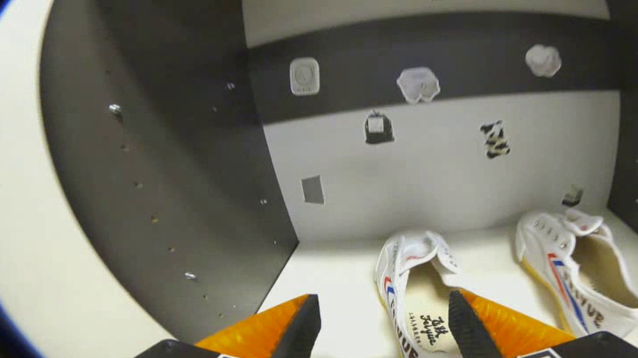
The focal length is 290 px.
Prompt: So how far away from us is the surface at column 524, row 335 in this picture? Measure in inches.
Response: 2.9 in

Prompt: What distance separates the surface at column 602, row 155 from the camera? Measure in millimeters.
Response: 244 mm

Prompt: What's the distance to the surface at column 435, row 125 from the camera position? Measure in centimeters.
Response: 30.8 cm

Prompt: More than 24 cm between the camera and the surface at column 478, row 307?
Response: nope

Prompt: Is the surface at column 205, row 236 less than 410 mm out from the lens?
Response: yep

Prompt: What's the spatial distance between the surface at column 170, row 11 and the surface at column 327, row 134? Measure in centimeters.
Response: 25.0 cm

